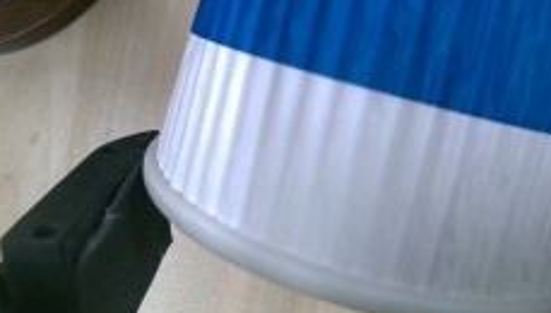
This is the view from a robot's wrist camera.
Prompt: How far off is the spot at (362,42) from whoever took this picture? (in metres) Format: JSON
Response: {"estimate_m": 0.055}

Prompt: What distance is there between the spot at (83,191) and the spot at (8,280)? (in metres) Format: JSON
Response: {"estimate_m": 0.015}

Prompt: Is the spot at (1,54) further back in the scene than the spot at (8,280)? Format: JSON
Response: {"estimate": true}

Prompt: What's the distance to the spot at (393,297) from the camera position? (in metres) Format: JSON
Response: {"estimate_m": 0.060}

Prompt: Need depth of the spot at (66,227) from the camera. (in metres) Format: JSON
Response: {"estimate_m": 0.068}

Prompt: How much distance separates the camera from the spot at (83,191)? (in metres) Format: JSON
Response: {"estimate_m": 0.076}

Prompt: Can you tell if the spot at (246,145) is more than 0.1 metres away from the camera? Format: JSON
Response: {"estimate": false}

